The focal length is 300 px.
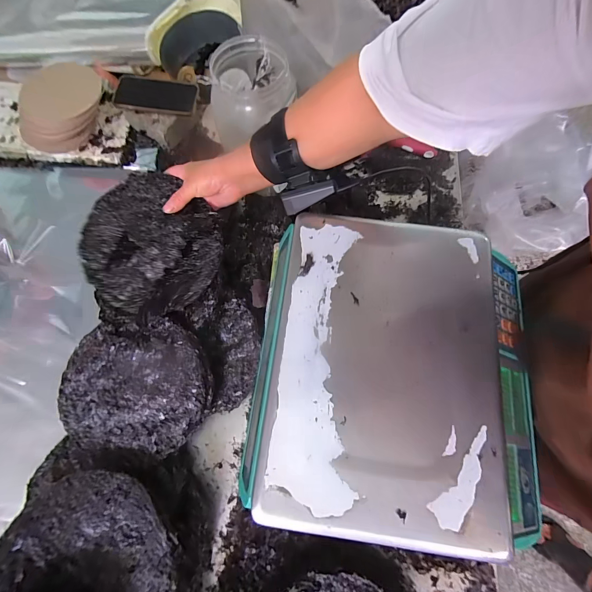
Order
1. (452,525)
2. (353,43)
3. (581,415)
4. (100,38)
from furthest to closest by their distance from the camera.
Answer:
(100,38)
(353,43)
(581,415)
(452,525)

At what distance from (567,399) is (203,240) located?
0.488 metres

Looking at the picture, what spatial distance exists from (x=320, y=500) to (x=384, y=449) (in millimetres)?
74

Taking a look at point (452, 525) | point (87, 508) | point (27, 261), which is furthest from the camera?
point (27, 261)

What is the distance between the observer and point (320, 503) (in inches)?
10.37

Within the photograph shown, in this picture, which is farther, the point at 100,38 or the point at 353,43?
the point at 100,38

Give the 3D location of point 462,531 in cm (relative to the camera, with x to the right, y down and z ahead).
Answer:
(14.2, 20.1, 25.7)

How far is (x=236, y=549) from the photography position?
41.1cm

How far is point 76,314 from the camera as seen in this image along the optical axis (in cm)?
60.7

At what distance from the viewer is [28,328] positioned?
0.545 m

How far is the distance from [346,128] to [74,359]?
18.22 inches

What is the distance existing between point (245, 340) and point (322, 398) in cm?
19.8

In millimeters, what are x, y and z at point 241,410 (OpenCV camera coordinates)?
(-85, 179, 471)

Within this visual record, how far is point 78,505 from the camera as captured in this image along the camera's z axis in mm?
350

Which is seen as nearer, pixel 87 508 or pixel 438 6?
pixel 438 6

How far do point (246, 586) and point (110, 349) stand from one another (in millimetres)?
364

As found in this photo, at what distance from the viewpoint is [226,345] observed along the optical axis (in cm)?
46.3

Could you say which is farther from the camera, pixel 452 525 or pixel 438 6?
pixel 452 525

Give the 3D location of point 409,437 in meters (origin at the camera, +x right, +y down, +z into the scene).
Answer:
(0.108, 0.135, 0.288)

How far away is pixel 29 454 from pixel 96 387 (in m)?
0.185

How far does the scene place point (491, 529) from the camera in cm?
25.8

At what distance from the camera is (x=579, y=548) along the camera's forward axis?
889 mm

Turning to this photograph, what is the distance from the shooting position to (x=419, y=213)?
22.97 inches
